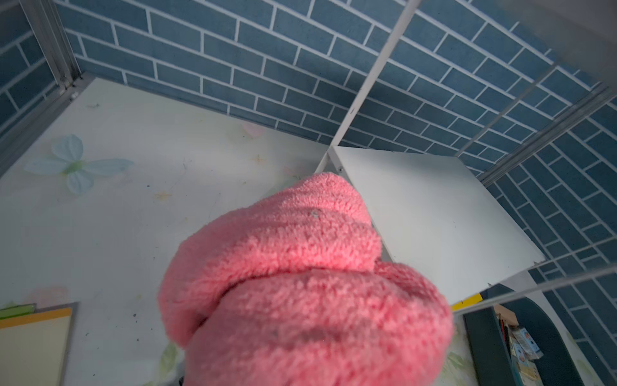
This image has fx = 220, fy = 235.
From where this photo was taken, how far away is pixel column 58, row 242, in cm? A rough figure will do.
26 centimeters.

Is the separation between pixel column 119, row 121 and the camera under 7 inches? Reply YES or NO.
NO.

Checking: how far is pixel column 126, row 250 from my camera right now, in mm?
284 millimeters.

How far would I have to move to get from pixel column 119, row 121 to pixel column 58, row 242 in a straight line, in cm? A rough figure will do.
24 centimeters.

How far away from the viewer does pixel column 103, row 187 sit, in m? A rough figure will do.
0.32 meters.

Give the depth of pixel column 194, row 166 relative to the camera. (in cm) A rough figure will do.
40 centimeters.

